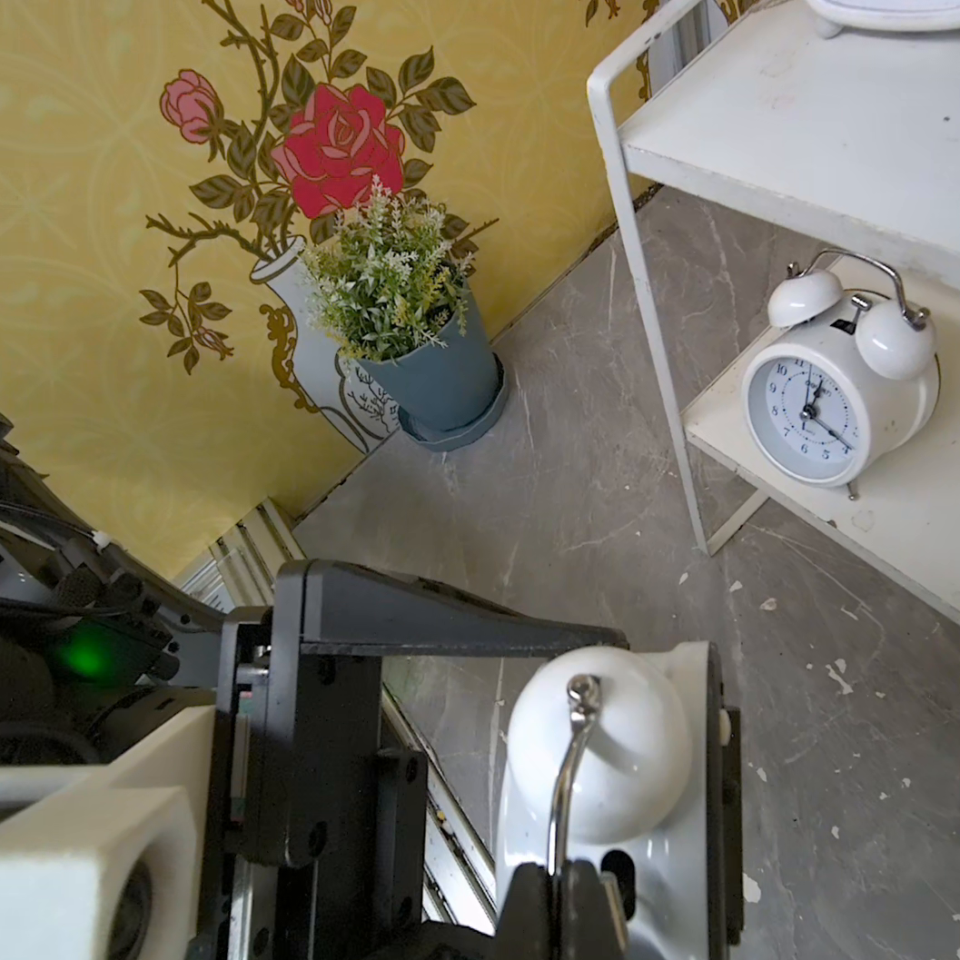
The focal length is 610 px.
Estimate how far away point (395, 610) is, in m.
0.157
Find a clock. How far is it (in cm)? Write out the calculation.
Pixel: (841, 388)
Opposite edges: (765, 345), (934, 404)
Apparent size = √((934 − 765)² + (404 − 345)²) = 179 px
True size ≈ 8.3 cm
Distance = focal length × true size / apparent size = 610 × 8.3 / 179 = 28.3 cm
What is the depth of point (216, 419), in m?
0.668
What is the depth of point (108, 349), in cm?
57.3
